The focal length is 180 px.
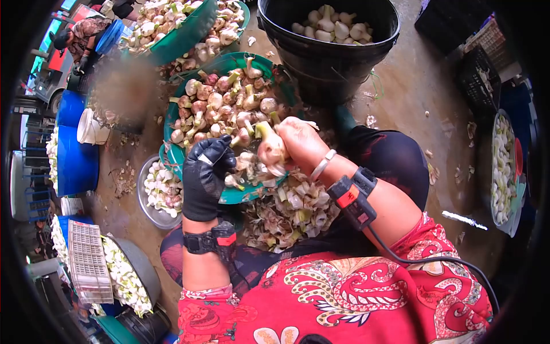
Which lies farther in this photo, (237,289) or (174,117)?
(174,117)

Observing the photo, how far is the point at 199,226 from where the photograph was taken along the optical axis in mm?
259

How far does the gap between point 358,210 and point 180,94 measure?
740mm

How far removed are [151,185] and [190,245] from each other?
0.679m

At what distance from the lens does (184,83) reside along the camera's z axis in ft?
1.965

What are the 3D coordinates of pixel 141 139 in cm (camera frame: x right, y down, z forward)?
(-81.0, -18.9, 83.3)

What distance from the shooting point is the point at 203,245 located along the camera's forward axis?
25.1cm

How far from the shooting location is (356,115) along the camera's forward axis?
63.4cm

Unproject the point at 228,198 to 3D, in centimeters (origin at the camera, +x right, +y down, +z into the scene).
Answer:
(-15.4, 8.7, 56.6)

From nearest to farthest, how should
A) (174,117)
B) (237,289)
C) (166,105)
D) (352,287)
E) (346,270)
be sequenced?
1. (352,287)
2. (346,270)
3. (237,289)
4. (174,117)
5. (166,105)

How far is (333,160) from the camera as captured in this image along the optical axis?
0.786ft

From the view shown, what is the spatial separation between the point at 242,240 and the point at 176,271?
0.442 metres

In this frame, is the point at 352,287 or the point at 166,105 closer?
the point at 352,287

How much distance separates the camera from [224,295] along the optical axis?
251 mm

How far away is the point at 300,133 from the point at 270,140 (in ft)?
0.163

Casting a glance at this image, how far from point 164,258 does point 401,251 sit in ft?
1.427

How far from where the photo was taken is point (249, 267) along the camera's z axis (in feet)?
1.175

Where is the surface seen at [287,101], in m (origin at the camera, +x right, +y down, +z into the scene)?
(0.043, -0.231, 0.547)

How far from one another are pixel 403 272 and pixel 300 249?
23.7 cm

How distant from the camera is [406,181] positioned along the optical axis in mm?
219

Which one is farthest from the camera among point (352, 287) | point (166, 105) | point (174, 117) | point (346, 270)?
point (166, 105)

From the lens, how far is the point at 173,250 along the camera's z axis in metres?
0.300
